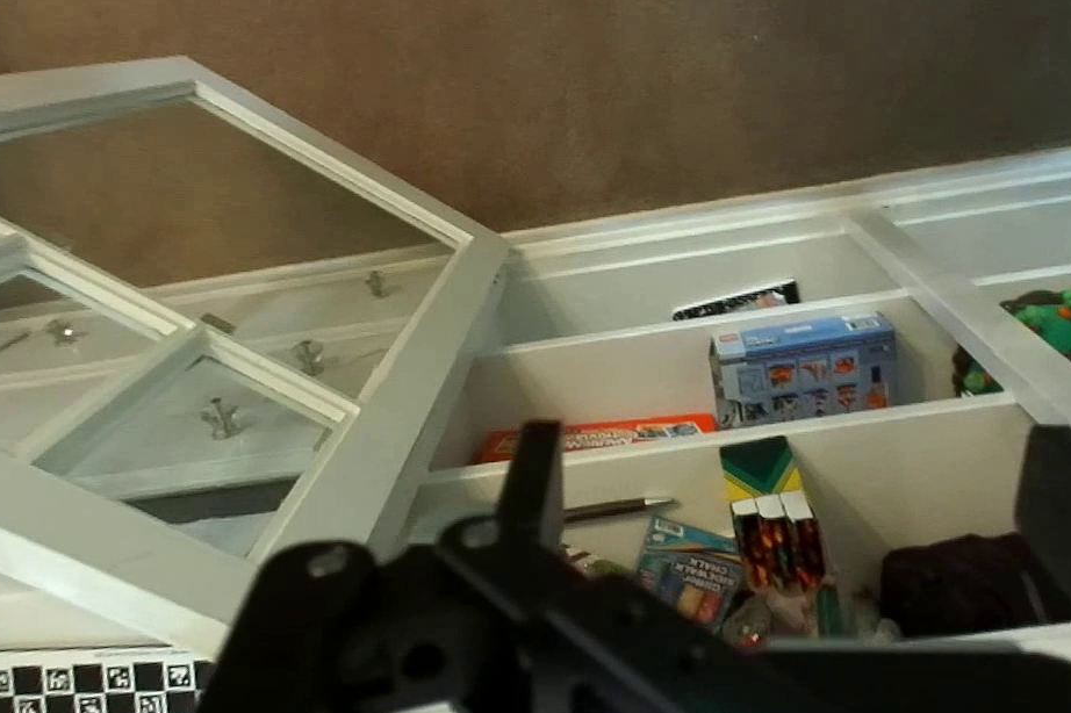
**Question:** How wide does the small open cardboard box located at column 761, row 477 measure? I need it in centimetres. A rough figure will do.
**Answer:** 6 cm

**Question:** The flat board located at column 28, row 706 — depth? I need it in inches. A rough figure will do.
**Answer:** 22 in

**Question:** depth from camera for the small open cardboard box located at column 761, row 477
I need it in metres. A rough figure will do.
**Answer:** 0.65 m

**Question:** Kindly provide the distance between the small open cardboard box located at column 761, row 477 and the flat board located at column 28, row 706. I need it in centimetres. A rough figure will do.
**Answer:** 53 cm

